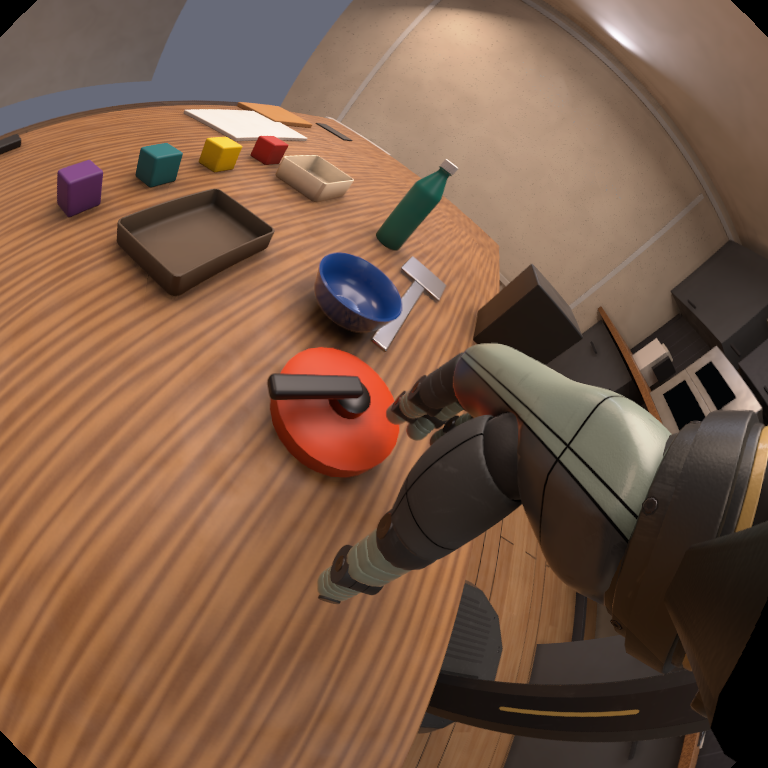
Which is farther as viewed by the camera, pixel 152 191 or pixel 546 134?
pixel 546 134

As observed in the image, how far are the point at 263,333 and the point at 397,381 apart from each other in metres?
0.16

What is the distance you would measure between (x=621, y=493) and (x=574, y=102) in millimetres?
3030

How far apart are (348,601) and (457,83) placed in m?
3.06

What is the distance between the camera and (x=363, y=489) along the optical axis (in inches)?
10.40

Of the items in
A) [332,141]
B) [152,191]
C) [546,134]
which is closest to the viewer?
[152,191]

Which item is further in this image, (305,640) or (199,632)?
(305,640)

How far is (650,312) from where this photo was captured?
221.1cm

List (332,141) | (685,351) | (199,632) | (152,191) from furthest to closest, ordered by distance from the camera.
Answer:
(685,351) → (332,141) → (152,191) → (199,632)

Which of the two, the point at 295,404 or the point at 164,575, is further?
the point at 295,404

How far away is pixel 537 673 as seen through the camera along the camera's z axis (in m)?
0.95

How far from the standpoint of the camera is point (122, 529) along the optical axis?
13.6 centimetres

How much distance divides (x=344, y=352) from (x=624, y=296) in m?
3.13

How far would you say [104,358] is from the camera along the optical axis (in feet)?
0.58

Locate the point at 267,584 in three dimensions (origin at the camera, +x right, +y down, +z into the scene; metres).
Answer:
(-0.081, 0.140, 0.176)

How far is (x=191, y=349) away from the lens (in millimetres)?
233

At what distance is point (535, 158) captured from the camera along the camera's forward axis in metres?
1.87

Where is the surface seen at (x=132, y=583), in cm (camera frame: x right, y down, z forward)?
(-15.9, 12.6, 12.2)

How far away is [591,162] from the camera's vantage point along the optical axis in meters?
1.69

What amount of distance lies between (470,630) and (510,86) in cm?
332.6

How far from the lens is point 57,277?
166 millimetres

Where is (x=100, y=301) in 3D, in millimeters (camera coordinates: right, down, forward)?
(-256, -75, 192)

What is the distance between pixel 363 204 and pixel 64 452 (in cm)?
68.3
